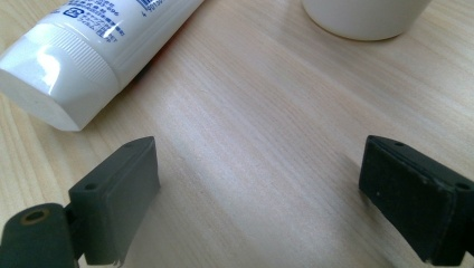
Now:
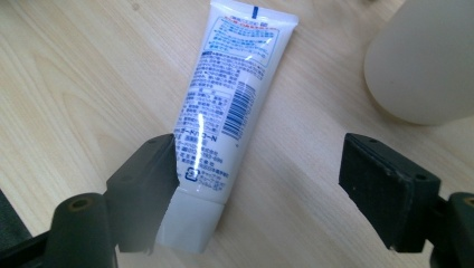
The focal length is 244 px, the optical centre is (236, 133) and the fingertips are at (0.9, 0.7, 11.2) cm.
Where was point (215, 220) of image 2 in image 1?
[99, 84]
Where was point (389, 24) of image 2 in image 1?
out of view
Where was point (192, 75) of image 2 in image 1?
out of view
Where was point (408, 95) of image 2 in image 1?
out of view
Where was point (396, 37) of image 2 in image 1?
out of view
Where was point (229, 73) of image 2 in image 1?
out of view
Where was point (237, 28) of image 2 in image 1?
out of view
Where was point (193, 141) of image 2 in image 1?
out of view
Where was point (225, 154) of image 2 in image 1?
[124, 12]
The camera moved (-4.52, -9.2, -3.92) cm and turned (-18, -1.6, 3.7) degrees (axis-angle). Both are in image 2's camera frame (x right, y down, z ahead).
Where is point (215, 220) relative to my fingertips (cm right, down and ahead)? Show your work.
Same point in image 1: (99, 84)
Lens distortion: small
Corrected for the turn = (99, 84) rotated by (18, 1.6, -3.7) degrees = (87, 8)
Shift in y = 8 - 220 = -212 px
Pixels from centre = 8 - 133 = -125 px
Depth = (focal length * move down - pixels from centre * move ahead) / shift = (244 * (-9.2) - (-125) * (-3.92)) / (-212) = (-2244.8 - 490) / (-212) = -2734.8 / (-212) = 12.9 cm
Right of the camera = (x - centre x) * depth / focal length = (215 - 236) * 12.9 / 244 = -1.1 cm
Down from the camera = (y - centre y) * depth / focal length = (220 - 133) * 12.9 / 244 = 4.6 cm
From the fingertips = (right, down, depth) - fingertips = (-1.1, 4.6, 12.9) - (0.9, 0.7, 11.2) = (-2.0, 3.9, 1.7) cm
If I closed now, would that point be between the fingertips? no
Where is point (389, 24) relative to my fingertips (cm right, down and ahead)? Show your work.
Same point in image 1: out of view, so can't triangulate
Estimated depth ≈ 13.4 cm
Right of the camera = (x - centre x) * depth / focal length = (389 - 236) * 13.4 / 244 = 8.4 cm
Down from the camera = (y - centre y) * depth / focal length = (24 - 133) * 13.4 / 244 = -6.0 cm
From the fingertips = (right, down, depth) - fingertips = (8.4, -6.0, 13.4) - (0.9, 0.7, 11.2) = (7.5, -6.7, 2.2) cm
If I closed now, would that point be between the fingertips? no
